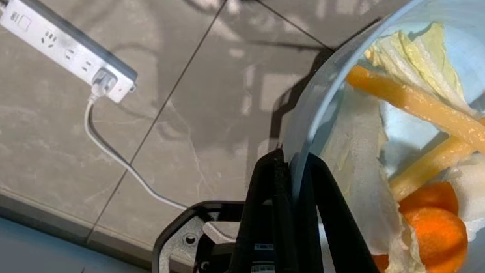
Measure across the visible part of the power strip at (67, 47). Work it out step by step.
Actual size ≈ 6.3 cm
Endpoints: (57, 62), (80, 30)
Size in pixels = √((80 − 57)² + (62 − 30)²) = 39 px
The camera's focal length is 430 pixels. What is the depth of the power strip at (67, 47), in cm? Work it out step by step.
Distance = focal length × actual size / size in pixels = 430 × 6.3 / 39 = 69.5 cm
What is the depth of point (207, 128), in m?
0.80
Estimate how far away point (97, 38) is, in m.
0.68
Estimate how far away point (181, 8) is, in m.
0.66
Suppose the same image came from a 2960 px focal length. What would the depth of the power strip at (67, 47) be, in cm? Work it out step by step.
Distance = focal length × actual size / size in pixels = 2960 × 6.3 / 39 = 478.2 cm
